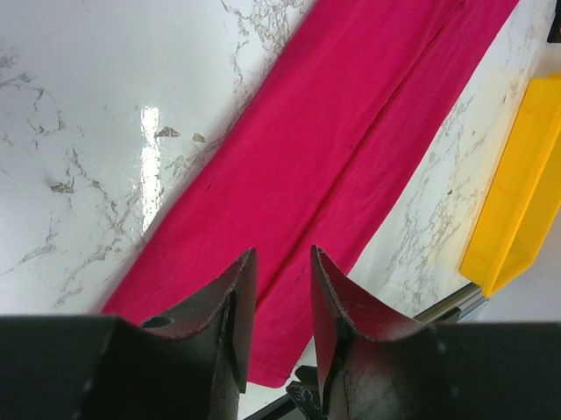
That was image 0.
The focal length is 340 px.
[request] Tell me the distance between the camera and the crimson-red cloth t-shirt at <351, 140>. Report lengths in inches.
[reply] Around 11.6 inches
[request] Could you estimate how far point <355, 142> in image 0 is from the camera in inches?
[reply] Around 11.9 inches
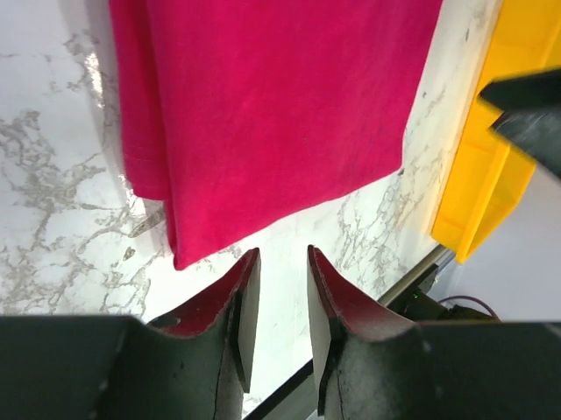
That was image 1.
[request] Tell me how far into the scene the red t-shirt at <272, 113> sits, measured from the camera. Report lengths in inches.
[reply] Around 7.9 inches
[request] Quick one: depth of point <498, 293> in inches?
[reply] Around 32.4 inches
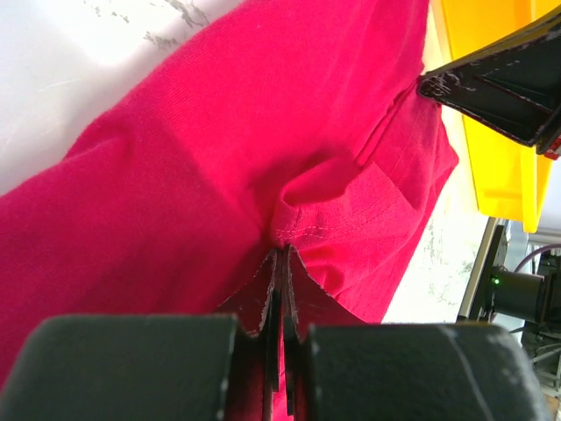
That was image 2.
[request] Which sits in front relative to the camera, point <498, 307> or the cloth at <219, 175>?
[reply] The cloth at <219, 175>
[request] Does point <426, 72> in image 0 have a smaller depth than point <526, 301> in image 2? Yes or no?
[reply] Yes
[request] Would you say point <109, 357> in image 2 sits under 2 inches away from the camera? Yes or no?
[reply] Yes
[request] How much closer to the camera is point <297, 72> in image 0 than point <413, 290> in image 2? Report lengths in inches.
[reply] 2.5 inches
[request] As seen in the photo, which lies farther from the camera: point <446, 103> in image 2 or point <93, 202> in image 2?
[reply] Point <446, 103> in image 2
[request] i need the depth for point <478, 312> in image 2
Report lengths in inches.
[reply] Around 18.2 inches
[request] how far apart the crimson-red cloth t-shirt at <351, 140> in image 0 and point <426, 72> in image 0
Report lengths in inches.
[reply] Around 4.4 inches
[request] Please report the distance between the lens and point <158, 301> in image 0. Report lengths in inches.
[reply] Around 9.2 inches
